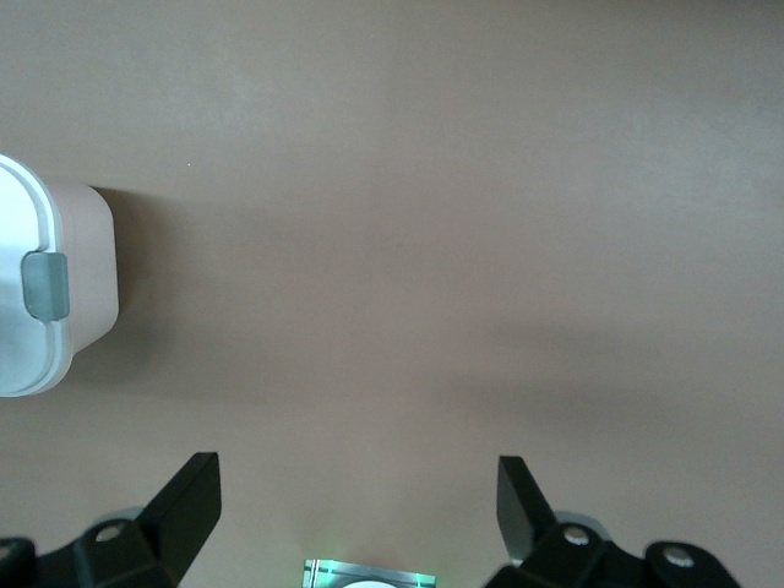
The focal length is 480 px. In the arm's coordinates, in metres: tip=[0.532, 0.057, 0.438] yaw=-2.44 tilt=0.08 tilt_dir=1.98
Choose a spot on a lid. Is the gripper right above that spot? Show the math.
Lid: pixel (33, 263)
Spot straight below the gripper: (390, 276)
Error right in the picture: about -0.323 m
Error up in the picture: about 0.041 m
Picture right, in the arm's axes = (cos(yaw), sin(yaw)) = (cos(-2.44), sin(-2.44)) = (-0.764, -0.645)
Picture up, in the arm's axes = (-sin(yaw), cos(yaw)) = (0.645, -0.764)
Move = error right * picture right + error up * picture up = -0.323 * (-0.764, -0.645) + 0.041 * (0.645, -0.764) = (0.273, 0.177) m
New position = tip + move = (0.532, 0.057) + (0.273, 0.177) = (0.805, 0.234) m
Distance to move = sqrt(0.273^2 + 0.177^2) = 0.325 m
Lined up (within 0.02 m)? 0.325 >= 0.02, so no
